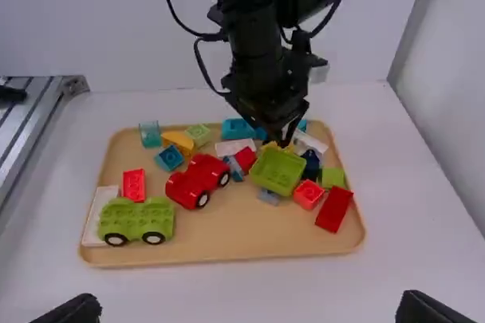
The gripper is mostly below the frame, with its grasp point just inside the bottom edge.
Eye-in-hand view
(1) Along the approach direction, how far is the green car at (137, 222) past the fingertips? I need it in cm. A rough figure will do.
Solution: Looks like 28 centimetres.
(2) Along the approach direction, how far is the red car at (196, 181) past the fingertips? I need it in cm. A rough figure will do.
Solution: Looks like 34 centimetres.
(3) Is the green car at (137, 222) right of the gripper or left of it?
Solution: Left, no doubt.
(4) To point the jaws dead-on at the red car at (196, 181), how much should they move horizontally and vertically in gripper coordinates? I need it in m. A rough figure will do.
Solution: Go 0.08 metres left and 0.11 metres down.
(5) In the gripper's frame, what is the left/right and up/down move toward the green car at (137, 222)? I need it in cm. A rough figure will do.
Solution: It's 15 centimetres left and 14 centimetres down.
